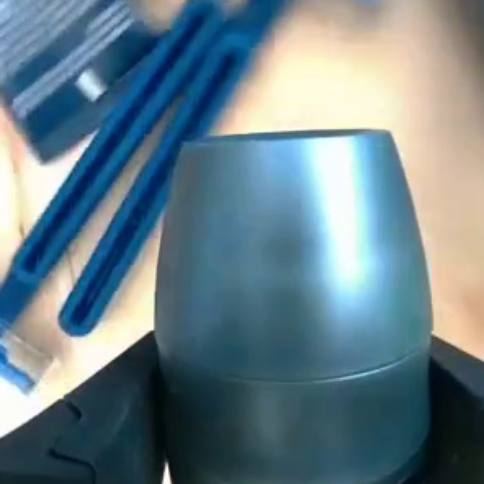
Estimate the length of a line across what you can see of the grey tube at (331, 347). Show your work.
Actual size ≈ 4.2 cm
Endpoints: (159, 347), (429, 347)
Size in pixels = 429 − 159 = 270 px
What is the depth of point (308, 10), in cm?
12.6
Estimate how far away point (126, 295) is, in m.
0.147
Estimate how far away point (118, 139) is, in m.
0.137
